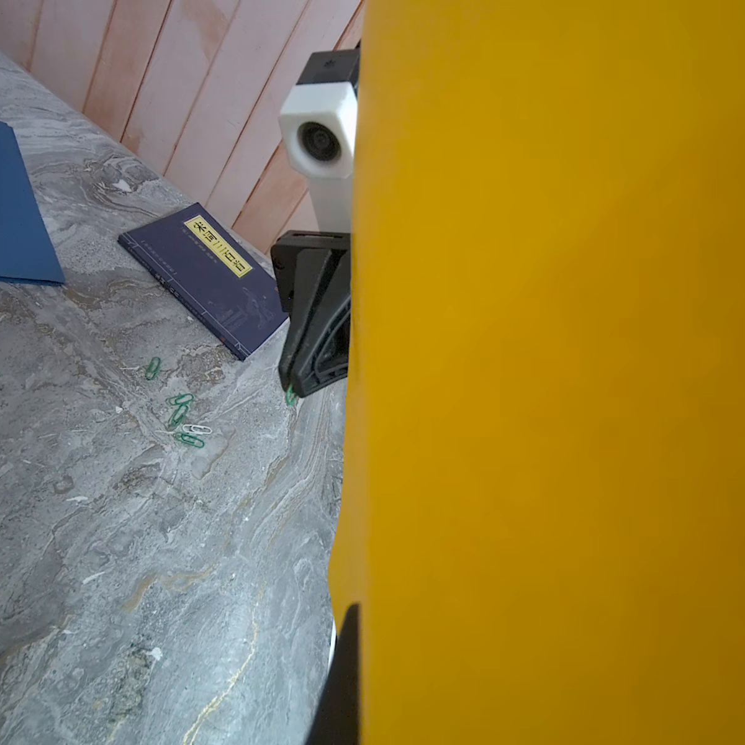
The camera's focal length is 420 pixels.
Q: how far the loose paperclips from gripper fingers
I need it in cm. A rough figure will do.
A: About 35 centimetres.
